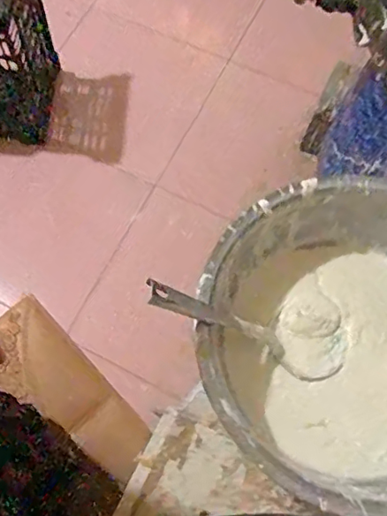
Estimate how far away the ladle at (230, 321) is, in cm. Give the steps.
Endpoints: (146, 281), (336, 374)
True size ≈ 26.9 cm
Apparent size = √((336 − 146)² + (374 − 281)²) = 212 px
Focal length ≈ 540 px
Distance from the camera = focal length × true size / apparent size = 540 × 26.9 / 212 = 68.5 cm
